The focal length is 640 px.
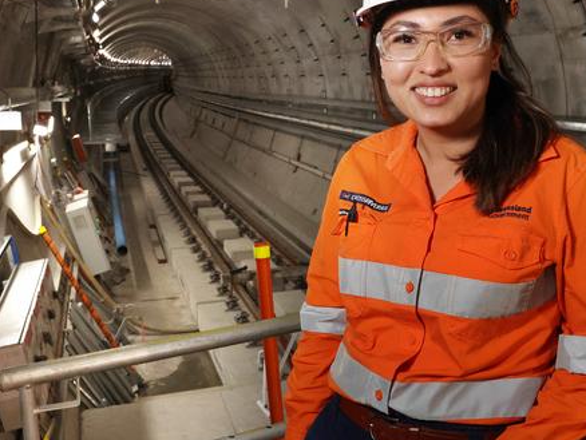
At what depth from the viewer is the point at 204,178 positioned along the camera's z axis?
18360 millimetres

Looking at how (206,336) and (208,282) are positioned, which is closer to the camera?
(206,336)

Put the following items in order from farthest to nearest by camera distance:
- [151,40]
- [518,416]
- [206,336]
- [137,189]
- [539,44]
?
[151,40] > [137,189] > [539,44] > [206,336] > [518,416]

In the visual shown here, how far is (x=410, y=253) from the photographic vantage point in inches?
70.7

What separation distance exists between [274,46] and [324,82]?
290 centimetres

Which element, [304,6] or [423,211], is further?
[304,6]

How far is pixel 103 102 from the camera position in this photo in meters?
37.2

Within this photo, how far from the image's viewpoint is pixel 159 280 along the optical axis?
12.0 meters

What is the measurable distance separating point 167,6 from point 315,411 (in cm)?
1620

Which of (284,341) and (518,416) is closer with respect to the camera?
(518,416)

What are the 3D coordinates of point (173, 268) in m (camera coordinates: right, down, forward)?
(-2.28, 0.91, 12.33)

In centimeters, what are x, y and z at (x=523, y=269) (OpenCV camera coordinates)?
(58, 12, 162)

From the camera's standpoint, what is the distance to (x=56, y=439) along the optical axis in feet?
13.1

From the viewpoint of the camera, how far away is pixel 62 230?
913cm

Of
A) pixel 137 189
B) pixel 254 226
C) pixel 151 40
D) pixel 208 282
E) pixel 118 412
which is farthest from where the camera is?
pixel 151 40

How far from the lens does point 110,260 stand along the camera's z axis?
1224 centimetres

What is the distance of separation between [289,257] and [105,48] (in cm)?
1663

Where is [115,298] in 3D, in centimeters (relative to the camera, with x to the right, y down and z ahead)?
(-297, 132, 1088)

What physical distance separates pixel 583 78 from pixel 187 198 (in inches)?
401

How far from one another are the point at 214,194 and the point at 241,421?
1141 cm

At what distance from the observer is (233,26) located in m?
16.8

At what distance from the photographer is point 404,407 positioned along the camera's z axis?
1788mm

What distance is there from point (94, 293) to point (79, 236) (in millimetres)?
1105
